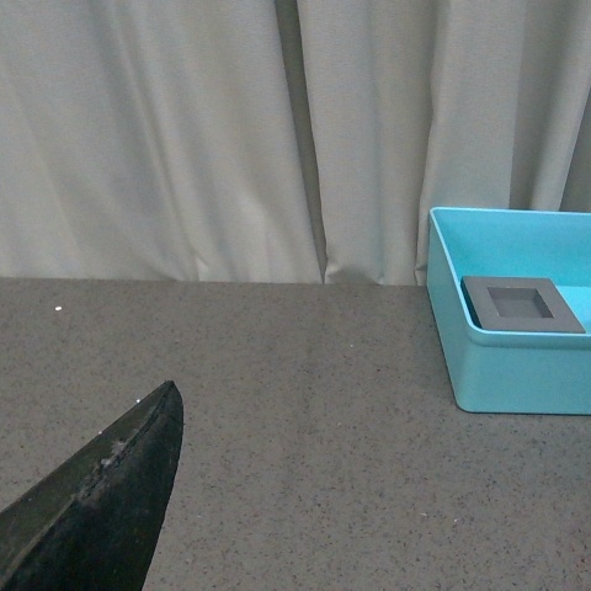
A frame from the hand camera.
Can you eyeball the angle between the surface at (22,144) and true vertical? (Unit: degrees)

0°

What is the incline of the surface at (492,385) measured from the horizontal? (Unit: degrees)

83°

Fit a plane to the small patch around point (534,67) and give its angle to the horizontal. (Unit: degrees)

88°

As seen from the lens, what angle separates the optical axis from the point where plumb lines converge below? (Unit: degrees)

57°

